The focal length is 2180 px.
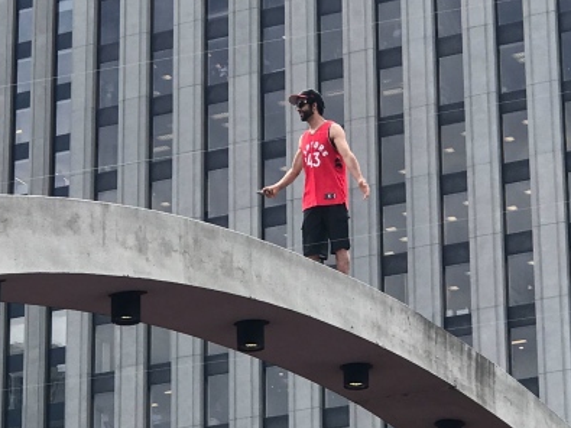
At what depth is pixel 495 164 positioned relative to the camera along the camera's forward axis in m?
75.8

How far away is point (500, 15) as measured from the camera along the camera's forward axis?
77.5 m

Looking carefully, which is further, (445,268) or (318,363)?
(445,268)

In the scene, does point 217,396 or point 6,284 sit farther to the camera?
point 217,396

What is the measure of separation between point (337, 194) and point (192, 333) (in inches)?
129

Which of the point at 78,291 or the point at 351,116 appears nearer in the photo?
the point at 78,291

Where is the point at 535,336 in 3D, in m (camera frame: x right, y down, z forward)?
(8.41, 4.11, 73.24)

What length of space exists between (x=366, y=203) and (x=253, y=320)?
2351 inches

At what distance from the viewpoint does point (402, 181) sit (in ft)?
254

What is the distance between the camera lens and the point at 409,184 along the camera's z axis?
7720 centimetres

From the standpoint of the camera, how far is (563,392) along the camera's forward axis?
71.7m

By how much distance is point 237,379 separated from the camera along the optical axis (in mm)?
77899

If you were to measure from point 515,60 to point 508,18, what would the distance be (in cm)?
158

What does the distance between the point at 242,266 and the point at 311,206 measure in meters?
4.05

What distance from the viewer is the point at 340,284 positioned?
61.7ft

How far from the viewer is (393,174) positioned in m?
77.9

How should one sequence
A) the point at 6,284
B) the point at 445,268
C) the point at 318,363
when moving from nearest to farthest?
1. the point at 6,284
2. the point at 318,363
3. the point at 445,268

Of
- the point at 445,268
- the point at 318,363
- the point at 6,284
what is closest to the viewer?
the point at 6,284

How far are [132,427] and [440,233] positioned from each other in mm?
13468

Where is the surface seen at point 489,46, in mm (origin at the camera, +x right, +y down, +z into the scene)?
(7203, -5900, 76988)

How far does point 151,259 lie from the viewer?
55.7 feet

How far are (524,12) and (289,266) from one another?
59.7m

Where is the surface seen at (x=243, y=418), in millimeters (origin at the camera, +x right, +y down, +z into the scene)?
(-1487, 7258, 77203)
